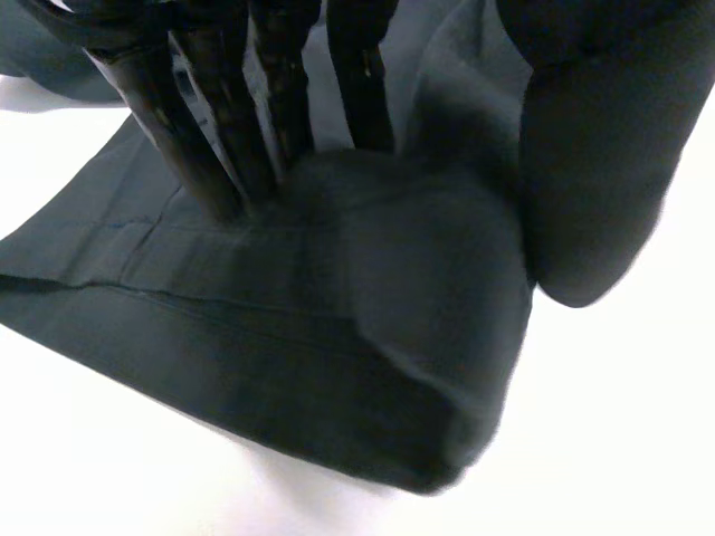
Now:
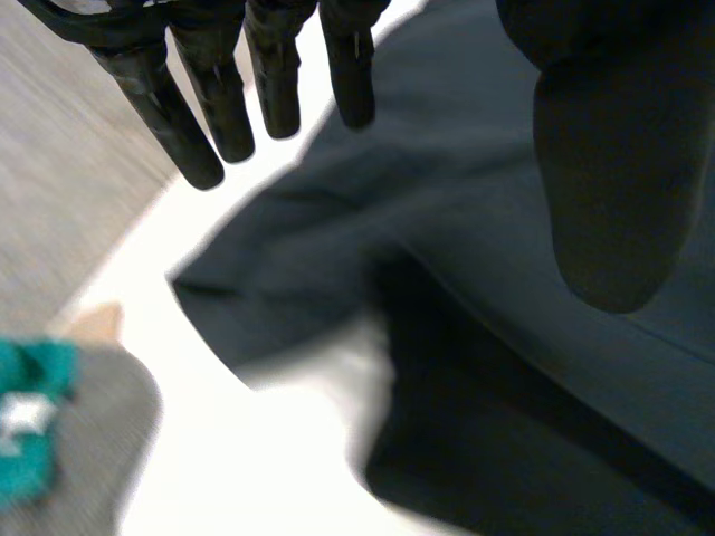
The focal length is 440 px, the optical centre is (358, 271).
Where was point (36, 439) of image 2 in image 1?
out of view
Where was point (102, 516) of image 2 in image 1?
out of view
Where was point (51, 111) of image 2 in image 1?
out of view
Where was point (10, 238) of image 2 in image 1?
out of view
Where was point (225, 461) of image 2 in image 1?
out of view
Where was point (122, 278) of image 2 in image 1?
out of view
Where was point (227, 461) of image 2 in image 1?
out of view
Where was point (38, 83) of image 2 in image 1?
out of view
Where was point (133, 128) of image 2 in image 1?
out of view
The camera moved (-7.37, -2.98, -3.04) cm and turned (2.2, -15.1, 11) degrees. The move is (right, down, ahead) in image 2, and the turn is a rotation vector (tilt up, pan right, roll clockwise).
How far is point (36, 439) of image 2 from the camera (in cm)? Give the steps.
Same point in image 1: out of view, so can't triangulate
Depth ≈ 30.3 cm
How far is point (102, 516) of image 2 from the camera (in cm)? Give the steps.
Same point in image 1: out of view, so can't triangulate
Depth ≈ 28.4 cm
